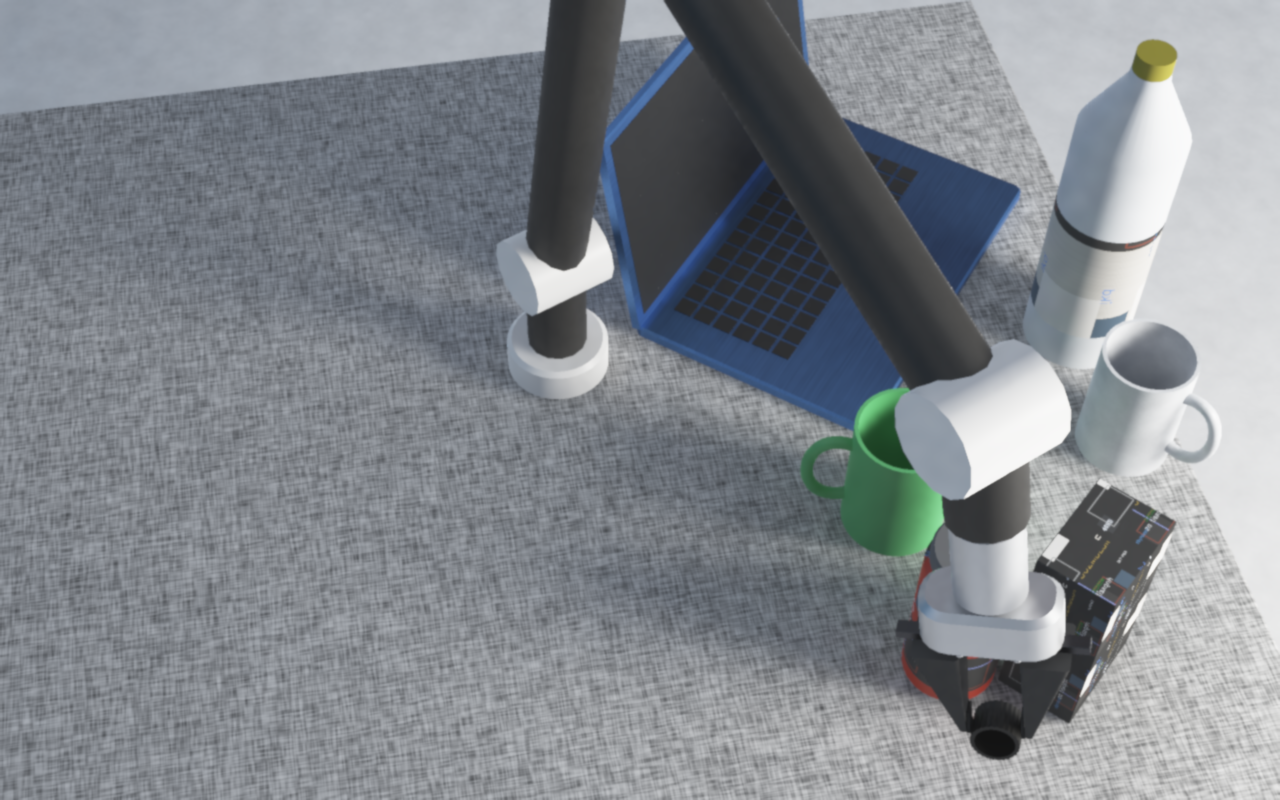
Q1. Please report the distance between the lens and the mug near (x=877, y=488). Reply in plain English.
A1. Maybe 138 centimeters.

Q2. Need the farther of the point at (x=812, y=129) and the cap near (x=996, y=730) from the camera. Reply in plain English.
A2. I'd go with the cap near (x=996, y=730).

Q3. Please estimate how far the cap near (x=996, y=730) lies from the point at (x=929, y=590). Reply in plain English.
A3. About 14 centimeters, straight-line.

Q4. between the point at (x=1173, y=355) and the point at (x=1222, y=361) which is further from camera
Reply in plain English.
A4. That's the point at (x=1222, y=361).

